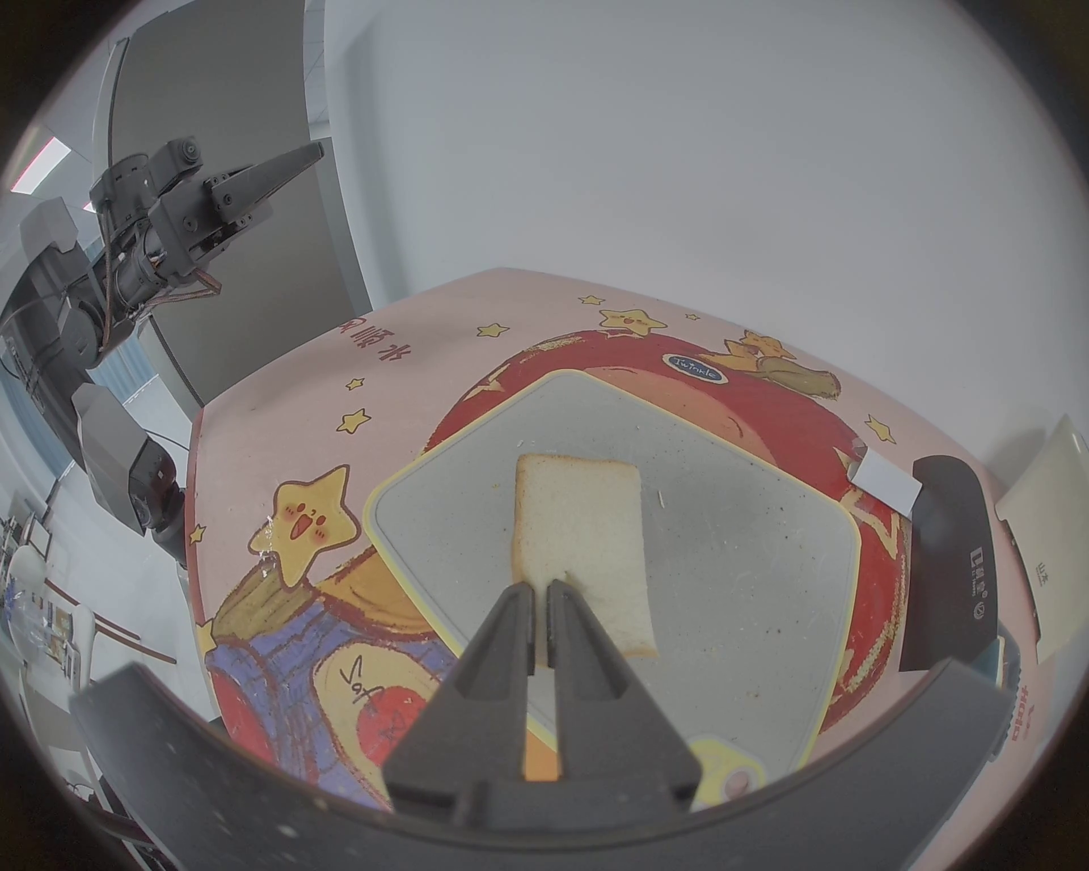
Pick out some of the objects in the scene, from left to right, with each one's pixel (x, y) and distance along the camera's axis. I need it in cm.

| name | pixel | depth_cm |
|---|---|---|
| white bread slice | [578, 521] | 10.2 |
| gray cutting board | [752, 570] | 12.5 |

